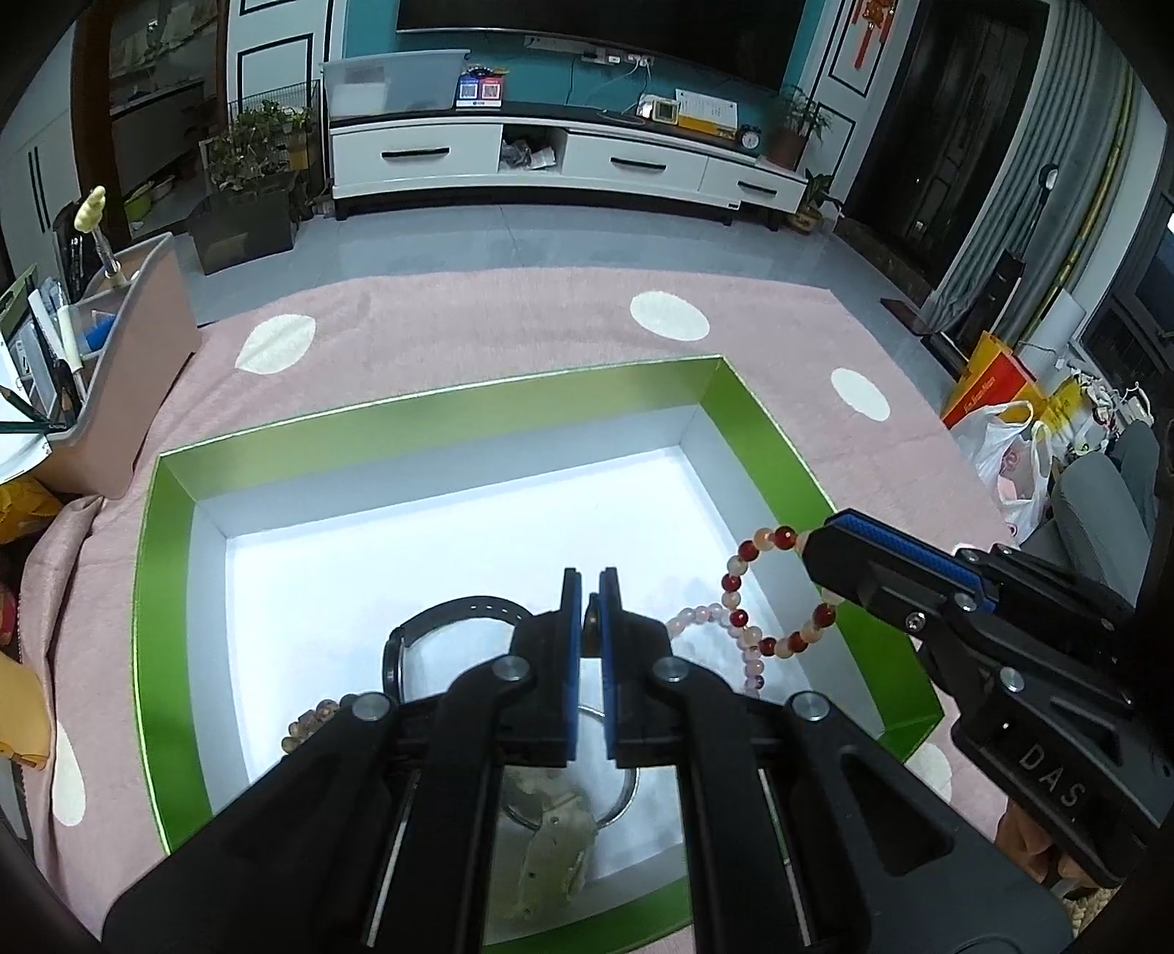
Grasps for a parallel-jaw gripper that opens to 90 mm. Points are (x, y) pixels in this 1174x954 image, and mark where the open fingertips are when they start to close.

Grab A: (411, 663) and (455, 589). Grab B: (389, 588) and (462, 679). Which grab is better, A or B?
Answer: B

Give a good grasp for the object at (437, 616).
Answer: [[418, 597], [458, 652]]

